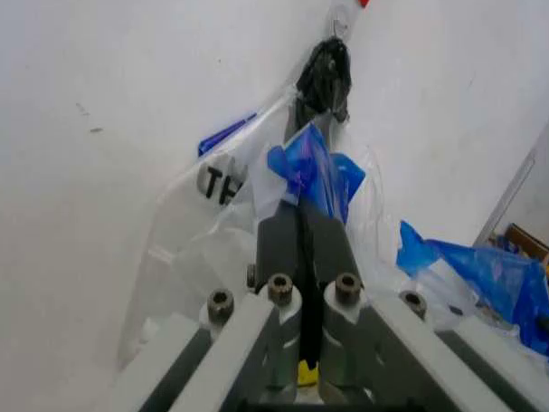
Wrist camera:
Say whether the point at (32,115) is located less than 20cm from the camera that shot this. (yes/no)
no
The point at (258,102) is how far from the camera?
36.5cm
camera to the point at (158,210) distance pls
35.1cm
